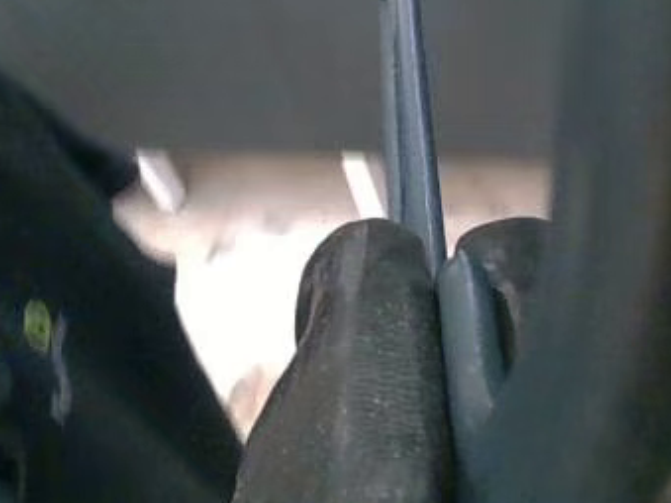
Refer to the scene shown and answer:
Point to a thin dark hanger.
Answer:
(398,28)

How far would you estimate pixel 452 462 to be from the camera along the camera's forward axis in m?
0.064

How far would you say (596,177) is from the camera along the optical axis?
0.162ft

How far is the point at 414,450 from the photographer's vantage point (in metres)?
0.062

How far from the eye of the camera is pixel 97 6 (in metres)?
0.927

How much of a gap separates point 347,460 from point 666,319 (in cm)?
2.5

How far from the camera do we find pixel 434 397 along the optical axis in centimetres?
6.5

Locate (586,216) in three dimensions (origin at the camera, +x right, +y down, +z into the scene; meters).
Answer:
(0.016, -0.002, 0.051)

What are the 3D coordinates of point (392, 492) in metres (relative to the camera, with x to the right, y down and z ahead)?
(0.004, 0.018, 0.060)

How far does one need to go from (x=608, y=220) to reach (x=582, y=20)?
0.013 m

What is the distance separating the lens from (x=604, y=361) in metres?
0.052

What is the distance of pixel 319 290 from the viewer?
0.079 m

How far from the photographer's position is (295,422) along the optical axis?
0.209ft
